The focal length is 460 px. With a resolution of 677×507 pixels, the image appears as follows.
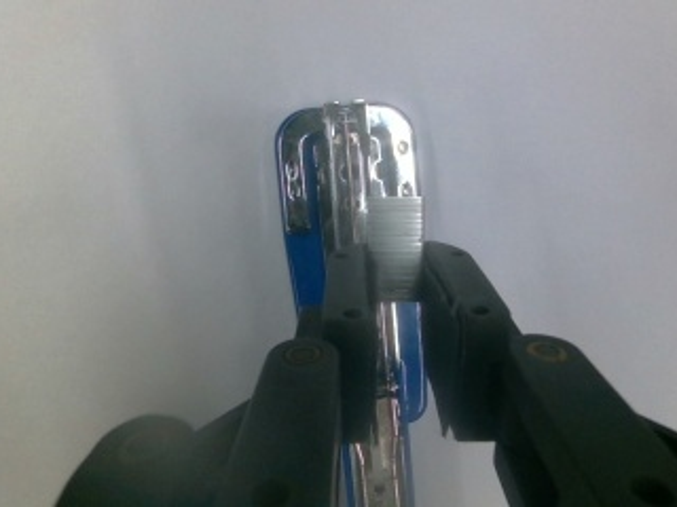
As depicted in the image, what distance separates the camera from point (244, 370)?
0.200 metres

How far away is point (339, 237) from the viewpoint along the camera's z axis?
16.9 cm

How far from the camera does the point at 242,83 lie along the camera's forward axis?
0.634 feet

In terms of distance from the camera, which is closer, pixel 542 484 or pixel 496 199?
pixel 542 484

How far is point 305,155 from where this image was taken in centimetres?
17.8

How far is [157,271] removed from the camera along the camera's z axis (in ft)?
0.649

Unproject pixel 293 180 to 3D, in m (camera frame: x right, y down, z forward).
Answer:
(-0.017, -0.028, 0.179)

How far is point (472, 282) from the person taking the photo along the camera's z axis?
8.6 centimetres

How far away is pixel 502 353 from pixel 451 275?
20 mm

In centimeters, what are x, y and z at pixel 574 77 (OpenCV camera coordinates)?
(10.1, -7.6, 19.2)

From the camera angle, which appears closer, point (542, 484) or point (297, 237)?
point (542, 484)

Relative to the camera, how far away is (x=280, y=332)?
0.651ft

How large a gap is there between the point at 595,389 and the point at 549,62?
0.174 meters

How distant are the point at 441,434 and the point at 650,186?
14.1 cm

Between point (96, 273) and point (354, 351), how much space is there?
162 mm

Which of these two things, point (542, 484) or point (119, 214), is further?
point (119, 214)

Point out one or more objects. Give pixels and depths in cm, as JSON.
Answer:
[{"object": "staple strip", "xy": [396, 239], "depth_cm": 10.4}]

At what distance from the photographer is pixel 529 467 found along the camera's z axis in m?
0.062
